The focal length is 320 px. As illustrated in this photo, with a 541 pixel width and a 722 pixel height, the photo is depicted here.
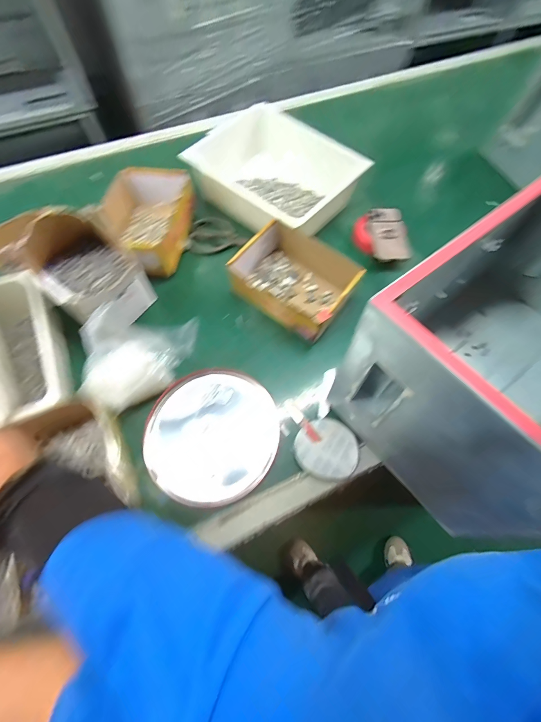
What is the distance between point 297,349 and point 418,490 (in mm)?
380

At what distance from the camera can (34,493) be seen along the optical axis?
12.30 inches

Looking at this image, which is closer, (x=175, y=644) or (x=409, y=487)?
(x=175, y=644)

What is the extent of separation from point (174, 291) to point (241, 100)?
1029 mm

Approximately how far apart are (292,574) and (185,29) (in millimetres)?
1674

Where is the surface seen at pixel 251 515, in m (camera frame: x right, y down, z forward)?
(-0.032, 0.259, 0.539)

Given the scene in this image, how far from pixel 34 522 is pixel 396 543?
4.117ft

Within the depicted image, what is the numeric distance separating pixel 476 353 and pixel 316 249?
1.362 ft

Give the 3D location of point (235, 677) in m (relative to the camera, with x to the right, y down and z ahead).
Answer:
(-0.017, 0.150, 0.152)

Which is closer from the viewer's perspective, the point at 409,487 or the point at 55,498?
the point at 55,498

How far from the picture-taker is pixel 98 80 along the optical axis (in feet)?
4.267

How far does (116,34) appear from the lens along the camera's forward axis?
842 mm

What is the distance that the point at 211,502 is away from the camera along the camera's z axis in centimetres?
55.5

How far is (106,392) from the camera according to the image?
1.864 ft

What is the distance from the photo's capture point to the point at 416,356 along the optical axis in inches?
13.73

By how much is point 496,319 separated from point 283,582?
3.334 ft

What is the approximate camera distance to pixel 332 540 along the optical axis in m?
1.132

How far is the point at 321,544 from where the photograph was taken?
1125 mm

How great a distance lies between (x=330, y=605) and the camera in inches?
36.53

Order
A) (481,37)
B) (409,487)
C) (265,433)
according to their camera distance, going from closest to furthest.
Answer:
(409,487)
(265,433)
(481,37)

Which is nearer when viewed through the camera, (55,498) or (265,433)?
(55,498)

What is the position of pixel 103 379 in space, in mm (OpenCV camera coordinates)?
(-292, 32, 560)

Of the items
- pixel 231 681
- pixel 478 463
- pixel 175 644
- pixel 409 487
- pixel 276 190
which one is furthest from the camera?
pixel 276 190
